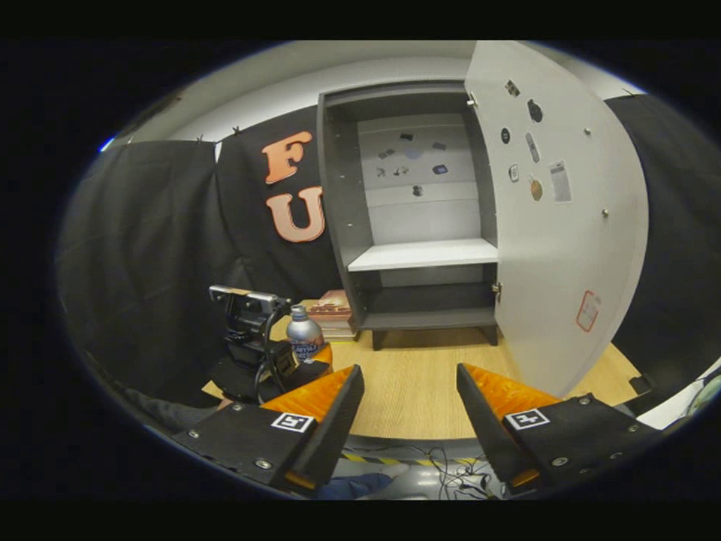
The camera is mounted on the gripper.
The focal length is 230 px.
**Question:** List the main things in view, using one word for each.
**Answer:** Cabinet, door, shelf, table, bottle, letters, curtains, gripper, markers, cables

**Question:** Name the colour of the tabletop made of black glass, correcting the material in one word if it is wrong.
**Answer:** Wood

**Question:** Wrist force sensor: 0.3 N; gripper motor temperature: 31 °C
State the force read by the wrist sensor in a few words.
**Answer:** 0.3 N

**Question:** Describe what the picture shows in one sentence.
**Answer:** A fisheye view past two black and orange gripper fingers shows an open cabinet with a white shelf on a table, with a bottle and a camera-like device to its left and black curtains behind.

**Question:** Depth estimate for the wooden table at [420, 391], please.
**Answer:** about 431 millimeters

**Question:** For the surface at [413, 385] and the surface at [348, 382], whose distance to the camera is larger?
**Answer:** the surface at [413, 385]

